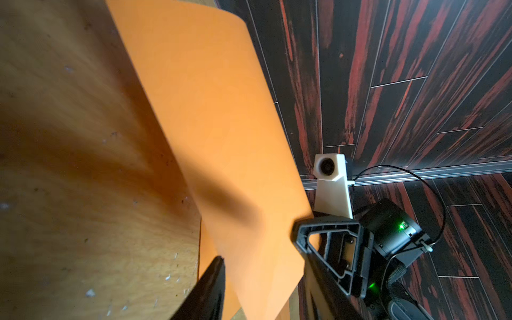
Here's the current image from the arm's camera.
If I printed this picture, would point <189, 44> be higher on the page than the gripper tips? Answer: yes
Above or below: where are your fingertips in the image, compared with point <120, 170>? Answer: below
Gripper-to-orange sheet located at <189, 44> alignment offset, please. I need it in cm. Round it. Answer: left: 4 cm, then up: 10 cm
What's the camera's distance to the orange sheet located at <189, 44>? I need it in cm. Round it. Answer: 9 cm
